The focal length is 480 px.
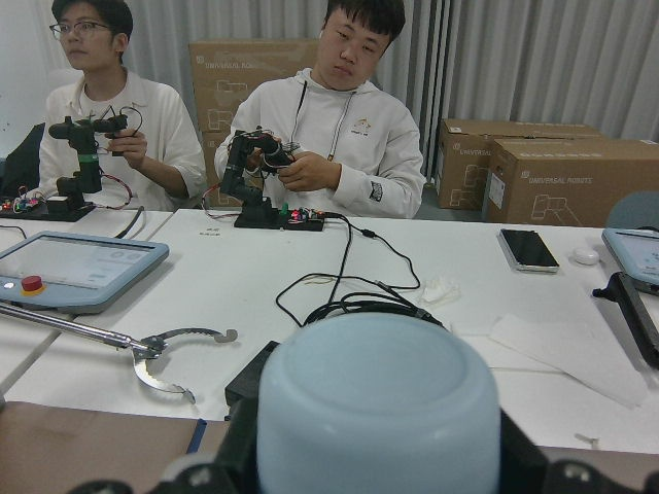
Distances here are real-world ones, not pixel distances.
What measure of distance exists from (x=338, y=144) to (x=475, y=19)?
2.133m

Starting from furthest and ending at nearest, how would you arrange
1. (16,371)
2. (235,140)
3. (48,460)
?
1. (235,140)
2. (16,371)
3. (48,460)

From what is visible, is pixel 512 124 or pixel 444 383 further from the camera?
pixel 512 124

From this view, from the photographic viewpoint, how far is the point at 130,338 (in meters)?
0.683

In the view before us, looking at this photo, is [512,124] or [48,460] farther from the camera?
[512,124]

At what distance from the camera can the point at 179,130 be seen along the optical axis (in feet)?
4.881

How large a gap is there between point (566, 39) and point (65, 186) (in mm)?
2990

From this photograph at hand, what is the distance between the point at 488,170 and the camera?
9.351ft

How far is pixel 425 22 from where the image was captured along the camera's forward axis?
291.6 centimetres

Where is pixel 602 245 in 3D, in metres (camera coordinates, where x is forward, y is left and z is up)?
(1.004, -0.570, 0.003)

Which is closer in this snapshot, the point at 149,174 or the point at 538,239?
the point at 538,239

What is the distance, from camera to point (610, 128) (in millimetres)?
3155

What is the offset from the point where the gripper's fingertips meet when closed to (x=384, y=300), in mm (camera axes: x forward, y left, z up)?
(661, -79, -33)

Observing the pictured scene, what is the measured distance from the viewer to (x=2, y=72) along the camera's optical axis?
3150mm

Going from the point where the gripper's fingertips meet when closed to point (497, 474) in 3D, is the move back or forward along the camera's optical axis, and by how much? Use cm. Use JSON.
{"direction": "back", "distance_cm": 4.1}

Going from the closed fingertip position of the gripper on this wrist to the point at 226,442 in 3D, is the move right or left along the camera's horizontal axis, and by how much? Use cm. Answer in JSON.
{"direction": "left", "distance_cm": 3.9}

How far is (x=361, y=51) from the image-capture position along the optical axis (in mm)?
1234

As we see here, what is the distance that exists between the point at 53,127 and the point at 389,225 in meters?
0.762

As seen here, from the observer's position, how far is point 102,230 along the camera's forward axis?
40.98 inches

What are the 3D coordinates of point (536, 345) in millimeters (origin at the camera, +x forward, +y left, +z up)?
(715, -306, -147)

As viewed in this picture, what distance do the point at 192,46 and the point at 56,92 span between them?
4.429ft

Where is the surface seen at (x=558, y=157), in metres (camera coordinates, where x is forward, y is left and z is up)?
(2.427, -1.150, 0.452)

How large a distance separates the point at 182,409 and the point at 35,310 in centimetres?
33.8

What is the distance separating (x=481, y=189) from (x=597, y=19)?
4.086ft

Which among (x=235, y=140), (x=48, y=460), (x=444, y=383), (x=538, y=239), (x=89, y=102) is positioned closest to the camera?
(x=444, y=383)

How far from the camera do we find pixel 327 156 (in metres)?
1.302

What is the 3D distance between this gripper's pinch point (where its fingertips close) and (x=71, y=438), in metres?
0.424
